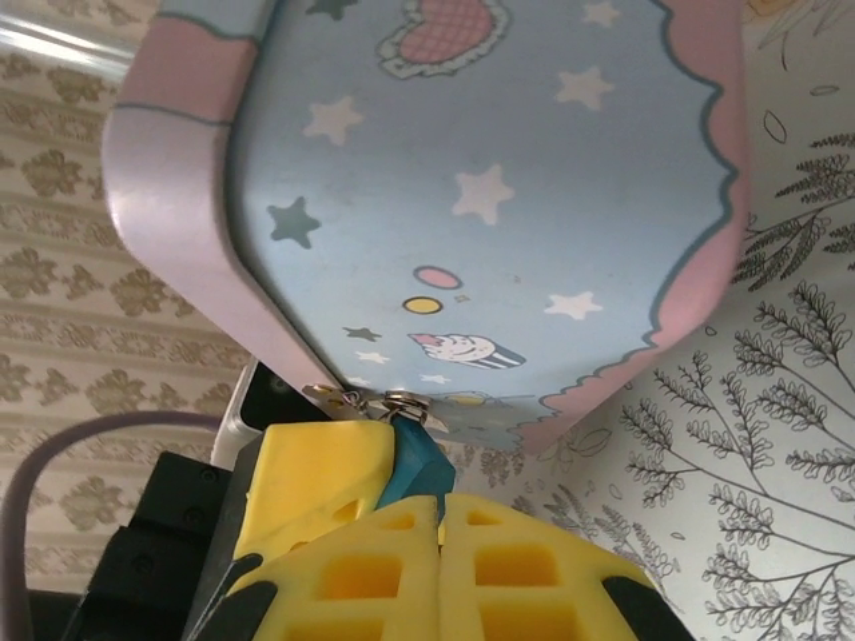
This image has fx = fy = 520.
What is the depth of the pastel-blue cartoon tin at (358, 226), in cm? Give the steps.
Real span ~ 7.6 cm
Edges: (115, 226), (743, 226)
Span in pixels = 743 - 115 = 628 px
Distance from the camera = focal length * real span / span in pixels = 520 * 7.6 / 628 = 6.3 cm
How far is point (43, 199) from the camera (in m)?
0.694
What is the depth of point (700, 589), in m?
0.140
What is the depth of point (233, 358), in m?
0.748
